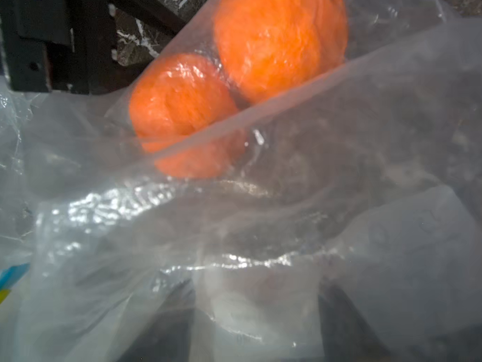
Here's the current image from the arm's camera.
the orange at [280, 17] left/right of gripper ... right
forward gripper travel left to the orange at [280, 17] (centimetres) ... 6.4
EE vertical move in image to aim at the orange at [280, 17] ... up
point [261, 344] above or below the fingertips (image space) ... below
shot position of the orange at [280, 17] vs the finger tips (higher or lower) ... higher
